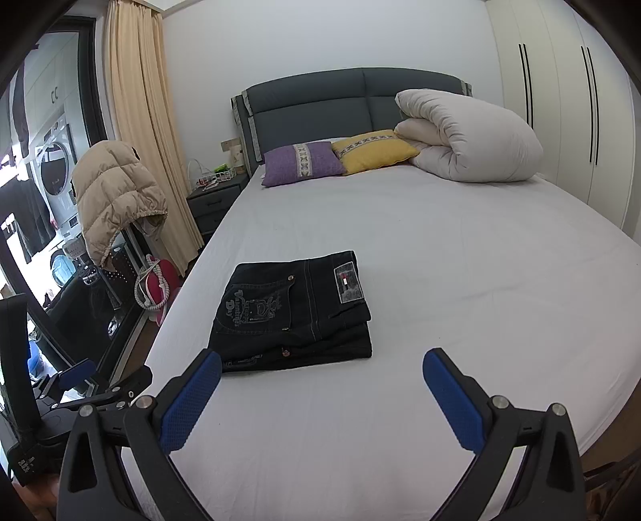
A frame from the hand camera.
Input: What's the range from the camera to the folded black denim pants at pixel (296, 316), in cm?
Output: 38.2
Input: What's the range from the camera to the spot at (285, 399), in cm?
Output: 28.6
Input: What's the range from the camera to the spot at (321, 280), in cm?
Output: 42.4
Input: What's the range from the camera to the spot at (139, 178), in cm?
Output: 95.7
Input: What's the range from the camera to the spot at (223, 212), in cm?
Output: 168.8
